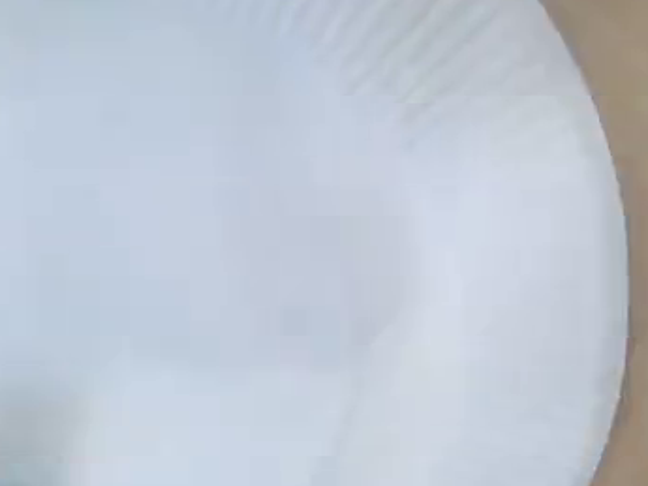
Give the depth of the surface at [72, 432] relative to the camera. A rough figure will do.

123 mm

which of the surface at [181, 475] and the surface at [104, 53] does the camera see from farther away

the surface at [181, 475]

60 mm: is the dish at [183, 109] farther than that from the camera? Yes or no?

yes

